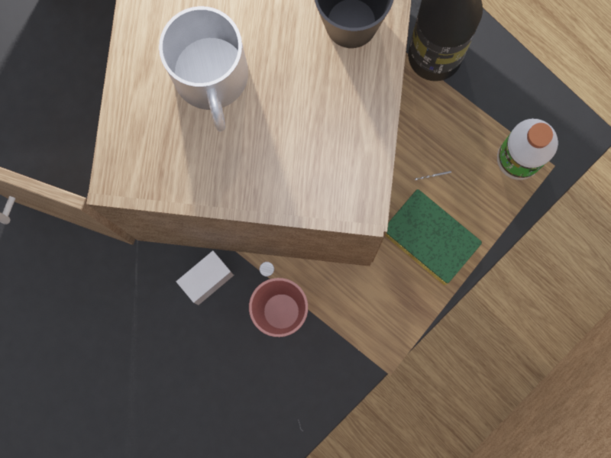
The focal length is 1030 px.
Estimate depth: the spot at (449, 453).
206 centimetres

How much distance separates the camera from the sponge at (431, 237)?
137 centimetres

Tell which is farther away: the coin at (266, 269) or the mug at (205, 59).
the coin

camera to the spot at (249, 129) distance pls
112 centimetres

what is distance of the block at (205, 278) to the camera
135 centimetres

